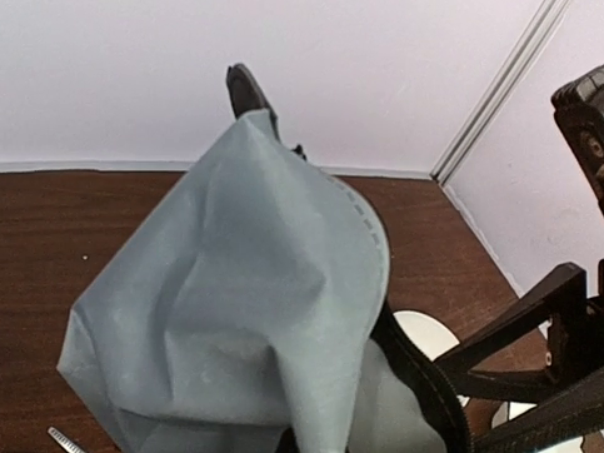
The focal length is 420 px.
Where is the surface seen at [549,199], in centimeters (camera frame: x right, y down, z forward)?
(42.2, -4.7, 63.3)

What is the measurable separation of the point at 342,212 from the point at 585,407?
85mm

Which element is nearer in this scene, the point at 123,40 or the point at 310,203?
the point at 310,203

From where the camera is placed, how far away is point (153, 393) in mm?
85

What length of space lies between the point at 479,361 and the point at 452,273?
462 millimetres

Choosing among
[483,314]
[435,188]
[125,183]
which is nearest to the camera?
[125,183]

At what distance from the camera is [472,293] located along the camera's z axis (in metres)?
0.580

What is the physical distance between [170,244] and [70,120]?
448 mm

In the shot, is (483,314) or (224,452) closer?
(224,452)

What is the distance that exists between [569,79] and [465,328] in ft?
1.499

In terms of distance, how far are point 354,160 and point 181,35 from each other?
36.2cm

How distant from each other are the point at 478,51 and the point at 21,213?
69.7 centimetres

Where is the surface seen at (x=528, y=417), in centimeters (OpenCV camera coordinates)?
(6.4, 5.4, 10.0)

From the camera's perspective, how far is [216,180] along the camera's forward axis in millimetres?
96

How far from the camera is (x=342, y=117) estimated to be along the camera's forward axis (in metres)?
0.617

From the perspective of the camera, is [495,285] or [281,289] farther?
[495,285]

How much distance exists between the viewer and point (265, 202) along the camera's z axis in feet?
0.297

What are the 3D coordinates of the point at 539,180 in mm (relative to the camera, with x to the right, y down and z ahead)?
(412, -80, 649)

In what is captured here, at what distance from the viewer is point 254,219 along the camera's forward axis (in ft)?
0.295

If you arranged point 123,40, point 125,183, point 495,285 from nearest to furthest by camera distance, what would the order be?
point 123,40
point 125,183
point 495,285

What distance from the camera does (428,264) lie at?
23.17 inches

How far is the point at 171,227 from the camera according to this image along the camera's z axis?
0.308 feet

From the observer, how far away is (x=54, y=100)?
41.6cm
